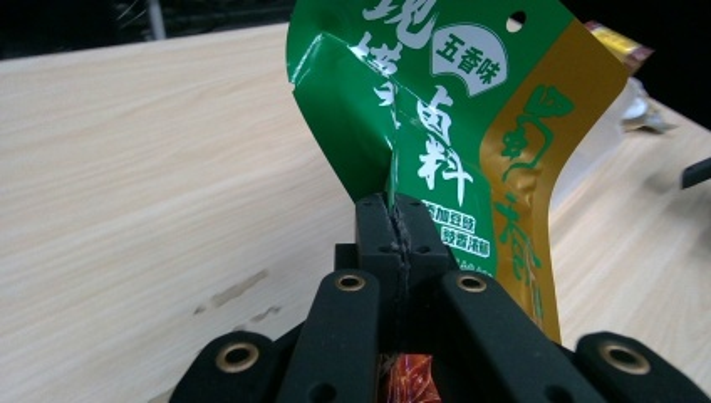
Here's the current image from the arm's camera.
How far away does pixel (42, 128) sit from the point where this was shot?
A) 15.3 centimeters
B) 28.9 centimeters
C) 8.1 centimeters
B

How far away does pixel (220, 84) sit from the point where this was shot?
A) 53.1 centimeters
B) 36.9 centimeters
B

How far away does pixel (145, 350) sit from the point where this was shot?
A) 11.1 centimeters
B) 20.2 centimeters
B

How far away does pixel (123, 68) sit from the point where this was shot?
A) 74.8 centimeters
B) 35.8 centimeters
B

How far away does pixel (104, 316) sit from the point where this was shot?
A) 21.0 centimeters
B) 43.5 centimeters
A

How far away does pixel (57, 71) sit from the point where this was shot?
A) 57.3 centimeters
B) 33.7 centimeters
B

